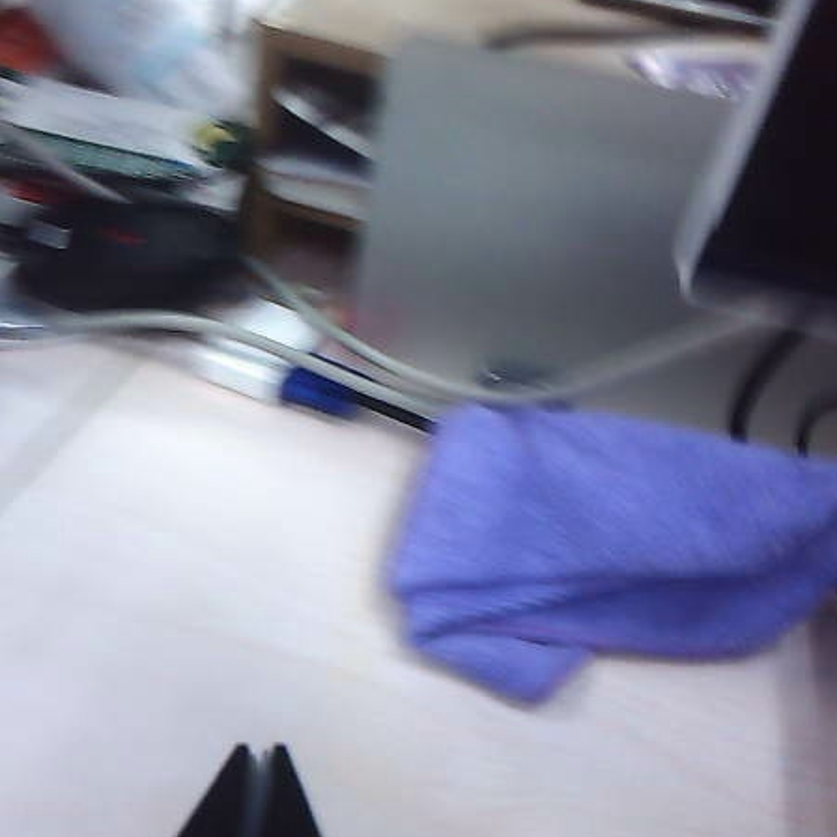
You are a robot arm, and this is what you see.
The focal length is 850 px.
Operator: whats the distance gripper tips -> the rumpled lavender microfibre rag near (x=626, y=542)
Answer in centimeters.
Robot: 22.6 centimeters.
